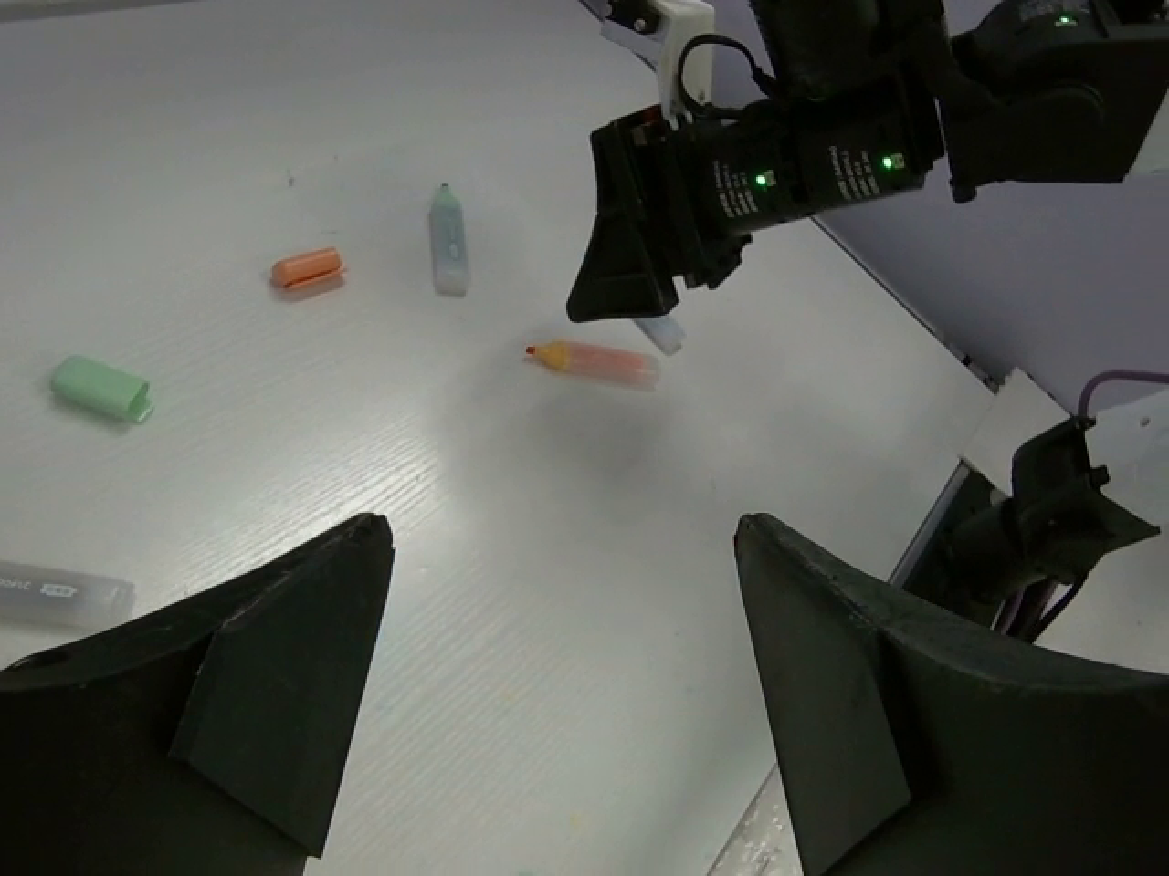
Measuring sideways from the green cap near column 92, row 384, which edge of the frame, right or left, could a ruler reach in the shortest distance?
Left
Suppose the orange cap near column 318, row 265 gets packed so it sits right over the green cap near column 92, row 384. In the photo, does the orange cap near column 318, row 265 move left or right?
Left
